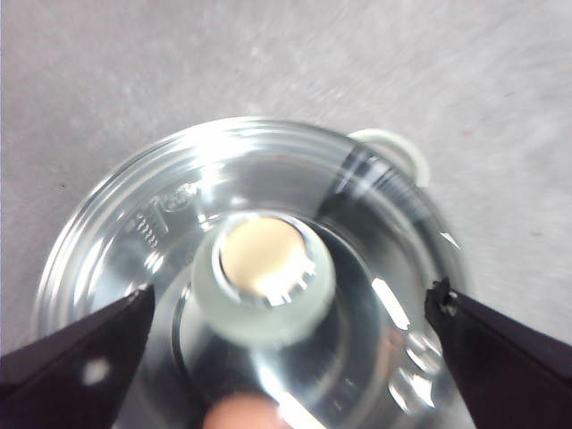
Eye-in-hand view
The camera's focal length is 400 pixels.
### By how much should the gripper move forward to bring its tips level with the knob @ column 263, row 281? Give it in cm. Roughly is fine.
5cm ahead.

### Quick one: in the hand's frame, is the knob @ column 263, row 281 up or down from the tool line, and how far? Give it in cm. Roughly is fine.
It's 2cm down.

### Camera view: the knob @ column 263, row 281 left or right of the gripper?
For the knob @ column 263, row 281, it's left.

